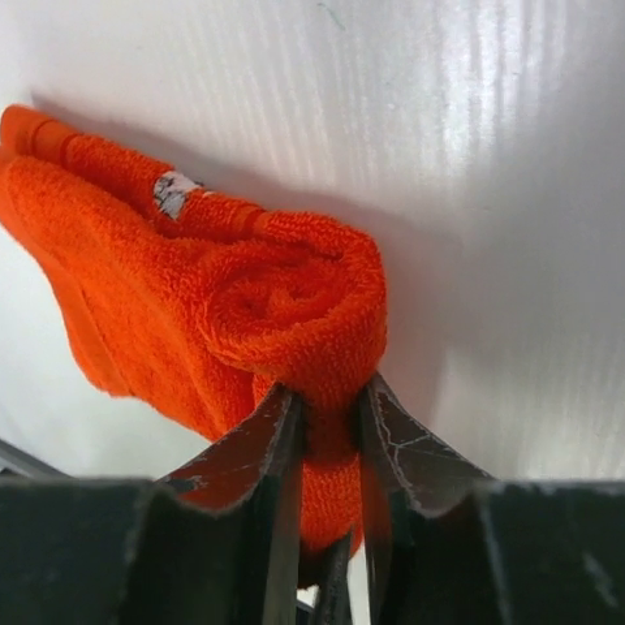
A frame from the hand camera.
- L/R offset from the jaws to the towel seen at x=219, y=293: 28 millimetres to the left
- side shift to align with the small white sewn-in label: 44 millimetres to the left
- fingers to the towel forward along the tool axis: 12 millimetres
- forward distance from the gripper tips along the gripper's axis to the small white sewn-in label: 47 millimetres
